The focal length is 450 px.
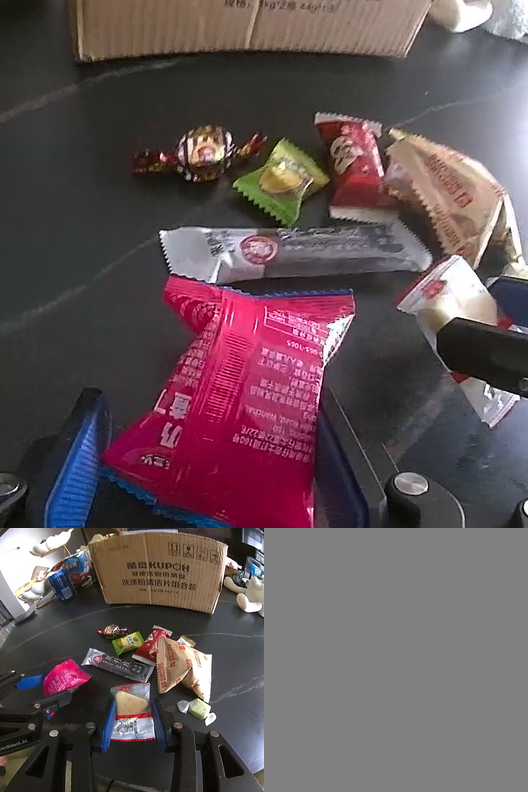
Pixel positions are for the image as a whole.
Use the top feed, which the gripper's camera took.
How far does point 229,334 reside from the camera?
0.109 m

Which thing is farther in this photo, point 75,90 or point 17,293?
point 75,90

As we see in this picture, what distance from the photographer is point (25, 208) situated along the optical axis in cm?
17.5

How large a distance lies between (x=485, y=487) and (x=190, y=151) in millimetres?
195

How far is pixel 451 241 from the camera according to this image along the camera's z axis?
195 millimetres

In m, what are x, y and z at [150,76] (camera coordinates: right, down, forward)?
(-0.062, -0.108, 0.238)

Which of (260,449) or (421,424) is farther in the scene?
(421,424)

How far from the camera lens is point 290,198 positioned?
197 mm

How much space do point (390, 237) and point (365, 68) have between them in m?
0.161

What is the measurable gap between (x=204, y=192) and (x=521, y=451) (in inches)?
7.50

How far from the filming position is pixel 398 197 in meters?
0.209

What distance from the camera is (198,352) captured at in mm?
106

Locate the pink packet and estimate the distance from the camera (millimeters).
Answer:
(240,410), 102 millimeters

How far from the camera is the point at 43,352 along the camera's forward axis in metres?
0.147

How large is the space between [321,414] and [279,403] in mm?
11

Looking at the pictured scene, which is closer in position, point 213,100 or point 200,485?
point 200,485

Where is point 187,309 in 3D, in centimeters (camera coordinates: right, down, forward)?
(-2.1, 1.2, 12.2)

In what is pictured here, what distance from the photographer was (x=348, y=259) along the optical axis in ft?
0.585
